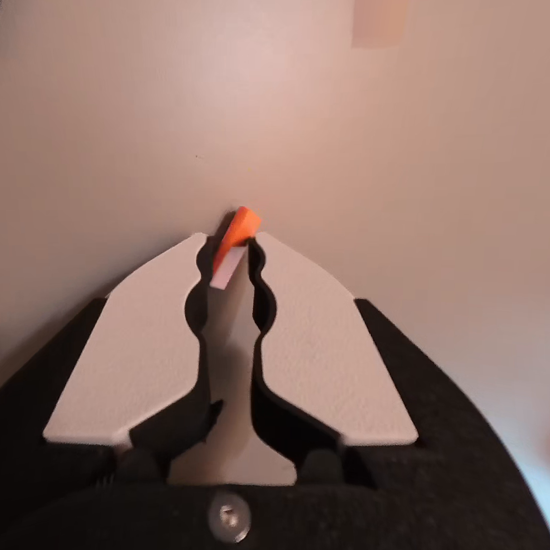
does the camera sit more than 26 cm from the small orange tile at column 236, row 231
no
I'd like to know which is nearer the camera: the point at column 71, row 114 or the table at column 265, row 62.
point at column 71, row 114
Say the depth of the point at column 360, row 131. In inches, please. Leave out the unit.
6.4
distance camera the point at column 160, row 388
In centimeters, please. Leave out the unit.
7.0
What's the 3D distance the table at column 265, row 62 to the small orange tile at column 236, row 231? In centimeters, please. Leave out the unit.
6.7
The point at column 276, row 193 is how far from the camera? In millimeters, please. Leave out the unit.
153
